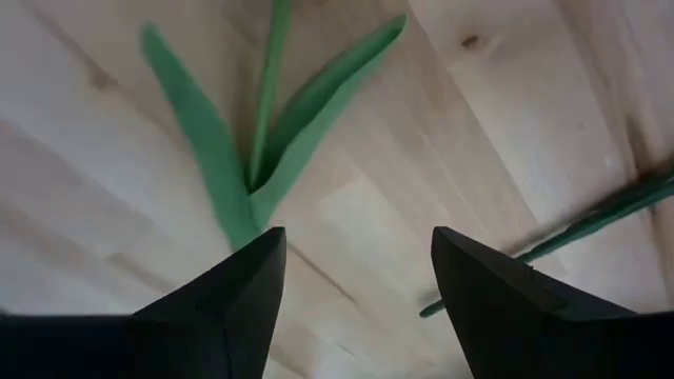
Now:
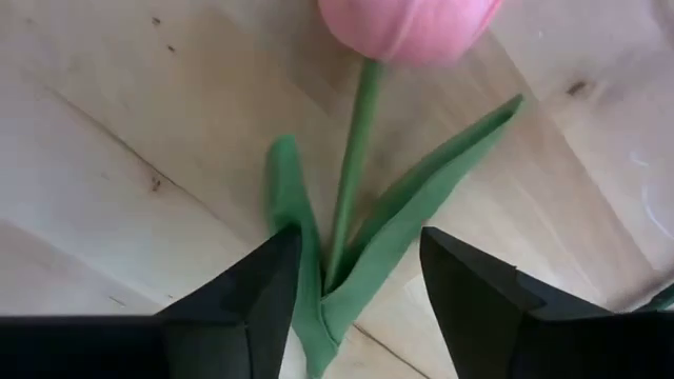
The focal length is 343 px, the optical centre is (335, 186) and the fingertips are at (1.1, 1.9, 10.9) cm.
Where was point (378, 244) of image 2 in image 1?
[294, 148]
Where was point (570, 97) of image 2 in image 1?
[464, 49]
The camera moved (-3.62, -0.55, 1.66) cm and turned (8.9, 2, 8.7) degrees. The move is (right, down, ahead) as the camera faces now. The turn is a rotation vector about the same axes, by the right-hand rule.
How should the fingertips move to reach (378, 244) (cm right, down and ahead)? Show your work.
Match in image 1: (294, 148)
Lens distortion: small
With the camera's turn undone = (294, 148) rotated by (-8.9, -2, -8.7) degrees = (281, 209)
Parallax in x = 281 − 378 = -97 px
Pixels from centre = 281 − 335 = -54 px
Depth = (focal length × move right − pixels from centre × move ahead) ÷ parallax = (343 × (-3.62) − (-54) × 1.66) ÷ (-97) = (-1241.66 − (-89.64)) ÷ (-97) = -1152.02 ÷ (-97) = 11.9 cm
Right of the camera = (x − centre x) × depth ÷ focal length = (378 − 335) × 11.9 ÷ 343 = 1.5 cm
Down from the camera = (y − centre y) × depth ÷ focal length = (244 − 186) × 11.9 ÷ 343 = 2.0 cm
From the fingertips = (right, down, depth) − fingertips = (1.5, 2.0, 11.9) − (1.1, 1.9, 10.9) = (0.4, 0.1, 1.0) cm
Between the fingers? maybe
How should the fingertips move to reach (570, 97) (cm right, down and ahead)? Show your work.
Match in image 1: (464, 49)
Lens distortion: small
With the camera's turn undone = (464, 49) rotated by (-8.9, -2, -8.7) degrees = (428, 93)
Parallax in x = 428 − 570 = -142 px
Pixels from centre = 428 − 335 = 93 px
Depth = (focal length × move right − pixels from centre × move ahead) ÷ parallax = (343 × (-3.62) − 93 × 1.66) ÷ (-142) = (-1241.66 − 154.38) ÷ (-142) = -1396.04 ÷ (-142) = 9.8 cm
Right of the camera = (x − centre x) × depth ÷ focal length = (570 − 335) × 9.8 ÷ 343 = 6.7 cm
Down from the camera = (y − centre y) × depth ÷ focal length = (97 − 186) × 9.8 ÷ 343 = -2.5 cm
From the fingertips = (right, down, depth) − fingertips = (6.7, -2.5, 9.8) − (1.1, 1.9, 10.9) = (5.6, -4.4, -1.1) cm
Between the fingers? no
